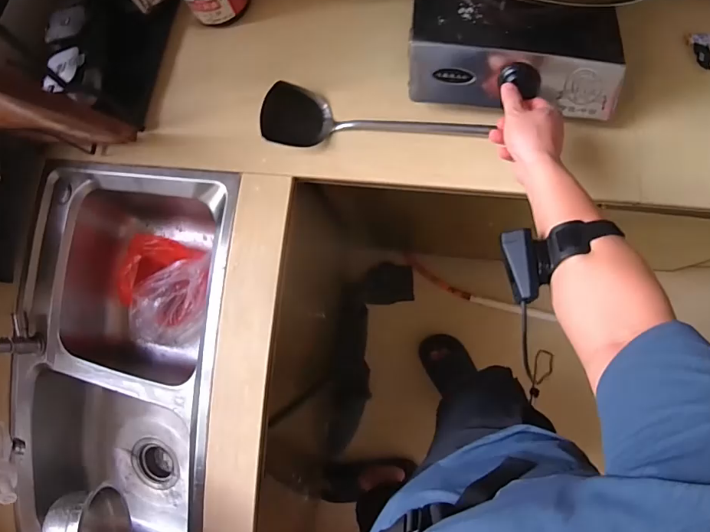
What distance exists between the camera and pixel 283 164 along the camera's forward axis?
63.6 cm

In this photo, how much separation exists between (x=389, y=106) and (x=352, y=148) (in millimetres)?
78

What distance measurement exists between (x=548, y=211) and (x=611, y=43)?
0.289 metres

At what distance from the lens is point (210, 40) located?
684 millimetres

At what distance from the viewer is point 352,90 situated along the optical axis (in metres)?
0.637

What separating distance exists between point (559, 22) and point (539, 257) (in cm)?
34.0

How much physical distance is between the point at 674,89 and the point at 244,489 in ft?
2.813

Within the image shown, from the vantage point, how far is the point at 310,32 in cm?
66.6

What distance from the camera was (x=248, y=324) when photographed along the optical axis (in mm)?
603

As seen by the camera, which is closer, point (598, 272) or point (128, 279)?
point (598, 272)

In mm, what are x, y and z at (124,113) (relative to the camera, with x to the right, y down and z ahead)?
(-362, -223, 643)

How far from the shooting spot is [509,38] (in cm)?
51.3

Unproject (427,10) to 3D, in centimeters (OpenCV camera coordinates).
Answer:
(9.3, -32.1, 53.0)

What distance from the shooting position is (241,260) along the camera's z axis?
62.0cm

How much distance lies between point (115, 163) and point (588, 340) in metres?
0.688

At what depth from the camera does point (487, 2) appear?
1.723 ft

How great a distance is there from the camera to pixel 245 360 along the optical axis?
0.603 metres

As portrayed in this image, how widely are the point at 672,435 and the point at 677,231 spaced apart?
654 mm

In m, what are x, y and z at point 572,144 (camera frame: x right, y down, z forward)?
(0.309, -0.162, 0.598)
